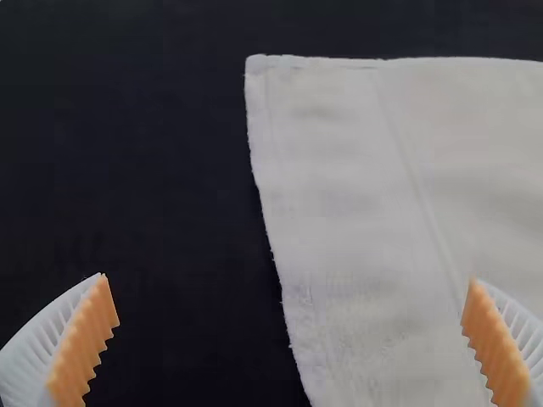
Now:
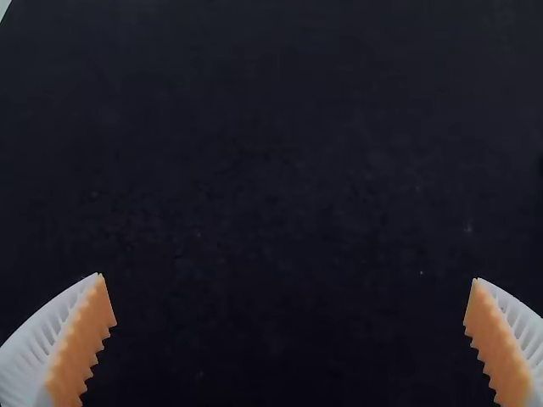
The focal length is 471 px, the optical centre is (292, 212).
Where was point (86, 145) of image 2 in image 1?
[37, 161]
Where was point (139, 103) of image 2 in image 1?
[86, 121]
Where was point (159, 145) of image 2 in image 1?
[97, 165]
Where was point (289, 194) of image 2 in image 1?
[204, 221]
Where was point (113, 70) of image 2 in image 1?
[68, 86]
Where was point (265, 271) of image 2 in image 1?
[172, 294]
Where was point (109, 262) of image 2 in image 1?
[45, 273]
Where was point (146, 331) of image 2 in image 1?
hidden
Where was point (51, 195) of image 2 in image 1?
[4, 207]
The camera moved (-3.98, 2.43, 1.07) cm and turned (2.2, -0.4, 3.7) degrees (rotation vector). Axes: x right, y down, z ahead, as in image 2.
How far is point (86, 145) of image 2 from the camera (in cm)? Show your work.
Same point in image 1: (37, 161)
Lens distortion: too large to triangulate
Estimated depth ≈ 22.6 cm
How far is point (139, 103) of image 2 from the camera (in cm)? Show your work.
Same point in image 1: (86, 121)
Lens distortion: too large to triangulate
Estimated depth ≈ 24.4 cm
